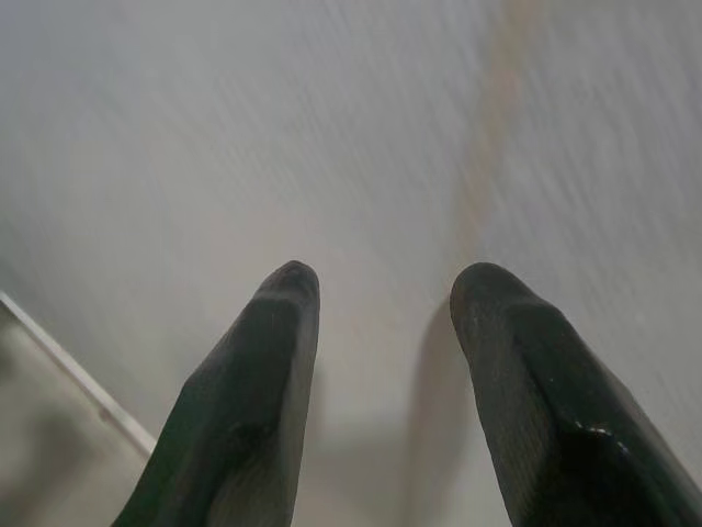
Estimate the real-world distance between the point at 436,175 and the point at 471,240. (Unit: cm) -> 1.7
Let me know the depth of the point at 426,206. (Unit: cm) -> 10.4
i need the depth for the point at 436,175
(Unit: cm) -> 9.8
